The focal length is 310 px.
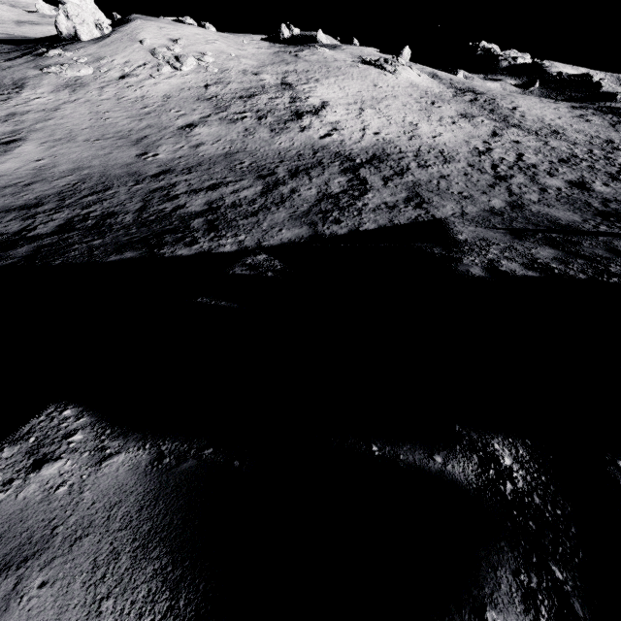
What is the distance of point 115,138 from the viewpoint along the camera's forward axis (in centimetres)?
1553

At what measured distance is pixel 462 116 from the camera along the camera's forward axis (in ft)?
85.3

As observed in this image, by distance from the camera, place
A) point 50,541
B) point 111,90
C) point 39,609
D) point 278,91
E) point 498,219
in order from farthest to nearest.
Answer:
point 278,91 → point 111,90 → point 498,219 → point 50,541 → point 39,609

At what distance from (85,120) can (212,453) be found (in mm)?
22159

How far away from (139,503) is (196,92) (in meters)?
26.9

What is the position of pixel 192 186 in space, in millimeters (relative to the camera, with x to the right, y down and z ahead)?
(-4393, -4610, 11570)

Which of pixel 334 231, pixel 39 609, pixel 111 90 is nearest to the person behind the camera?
pixel 39 609

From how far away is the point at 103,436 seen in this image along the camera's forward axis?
1.69 metres

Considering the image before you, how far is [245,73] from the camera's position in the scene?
25.9 meters

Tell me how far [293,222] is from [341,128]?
44.7 feet

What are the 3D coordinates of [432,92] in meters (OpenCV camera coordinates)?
(13.08, -23.39, 33.34)

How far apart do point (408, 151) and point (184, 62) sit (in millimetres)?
19688

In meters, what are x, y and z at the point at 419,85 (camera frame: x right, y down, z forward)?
(11.77, -24.21, 33.47)

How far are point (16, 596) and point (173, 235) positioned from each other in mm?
8056

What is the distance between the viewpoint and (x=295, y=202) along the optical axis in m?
10.7

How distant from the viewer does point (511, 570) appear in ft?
4.39

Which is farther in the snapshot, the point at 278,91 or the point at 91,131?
the point at 278,91

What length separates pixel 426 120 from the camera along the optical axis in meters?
23.3

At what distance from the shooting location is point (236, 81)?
24312 millimetres

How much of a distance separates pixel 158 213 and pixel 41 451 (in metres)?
9.66

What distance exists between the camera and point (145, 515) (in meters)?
1.31

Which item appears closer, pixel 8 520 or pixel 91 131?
pixel 8 520

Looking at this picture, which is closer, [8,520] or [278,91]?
[8,520]
